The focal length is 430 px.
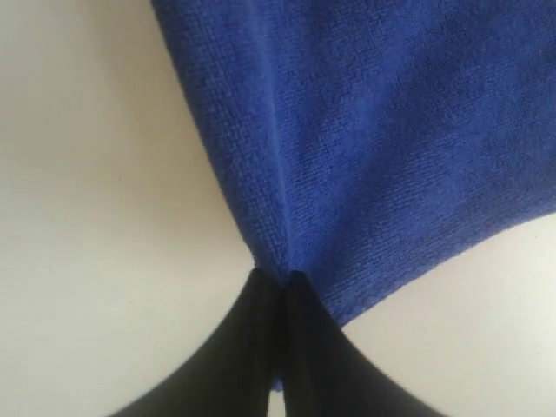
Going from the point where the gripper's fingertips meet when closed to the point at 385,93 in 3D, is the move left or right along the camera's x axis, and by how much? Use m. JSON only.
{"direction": "right", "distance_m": 0.037}

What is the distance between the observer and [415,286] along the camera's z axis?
16.6 centimetres

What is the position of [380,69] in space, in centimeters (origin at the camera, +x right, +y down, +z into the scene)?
(3.5, -4.0, 14.3)

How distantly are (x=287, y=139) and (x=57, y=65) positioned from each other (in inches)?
3.07

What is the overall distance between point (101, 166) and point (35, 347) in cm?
7.4

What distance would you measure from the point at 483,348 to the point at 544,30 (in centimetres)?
12.2

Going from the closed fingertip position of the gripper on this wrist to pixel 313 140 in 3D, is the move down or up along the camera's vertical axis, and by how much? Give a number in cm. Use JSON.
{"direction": "up", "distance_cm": 4.8}

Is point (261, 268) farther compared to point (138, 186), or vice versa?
point (138, 186)

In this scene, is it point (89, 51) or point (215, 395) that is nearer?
point (215, 395)

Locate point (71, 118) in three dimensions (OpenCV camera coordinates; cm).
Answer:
(-6.8, -2.4, 14.4)

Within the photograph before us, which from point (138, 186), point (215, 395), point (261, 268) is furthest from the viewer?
point (138, 186)

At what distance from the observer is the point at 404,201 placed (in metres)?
0.143

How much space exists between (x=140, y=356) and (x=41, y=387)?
0.039 metres

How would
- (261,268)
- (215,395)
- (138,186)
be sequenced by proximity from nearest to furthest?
(215,395) → (261,268) → (138,186)

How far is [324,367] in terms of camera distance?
0.073 m

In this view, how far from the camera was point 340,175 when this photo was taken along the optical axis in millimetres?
141

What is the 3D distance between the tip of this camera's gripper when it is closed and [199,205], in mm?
51

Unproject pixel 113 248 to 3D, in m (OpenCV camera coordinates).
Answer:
(-0.059, 0.021, 0.155)

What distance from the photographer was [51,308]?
15.8 centimetres

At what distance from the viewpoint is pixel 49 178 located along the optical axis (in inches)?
5.81

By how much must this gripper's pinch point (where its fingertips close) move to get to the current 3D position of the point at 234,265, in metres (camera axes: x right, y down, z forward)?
(-0.015, -0.004, 0.039)

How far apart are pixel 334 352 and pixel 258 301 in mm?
24

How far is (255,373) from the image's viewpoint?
0.070m

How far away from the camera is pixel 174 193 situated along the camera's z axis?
0.152 metres

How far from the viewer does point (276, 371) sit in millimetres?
106

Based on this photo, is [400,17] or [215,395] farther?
[400,17]

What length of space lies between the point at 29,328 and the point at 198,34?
0.409 ft
